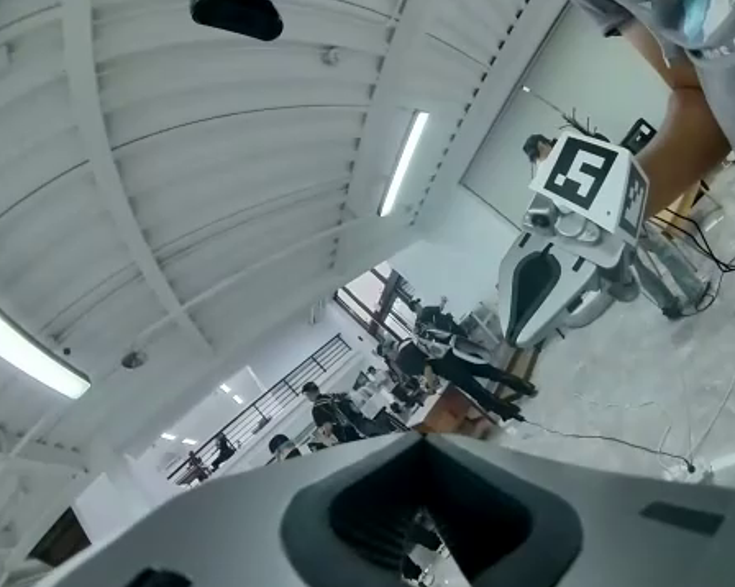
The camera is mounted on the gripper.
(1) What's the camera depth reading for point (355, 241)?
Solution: 3.35 metres, roughly.
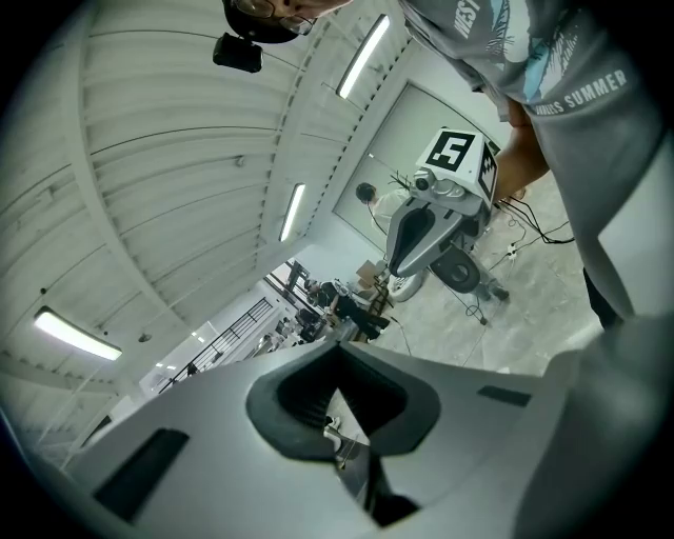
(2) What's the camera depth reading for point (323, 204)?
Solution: 3.89 metres, roughly.
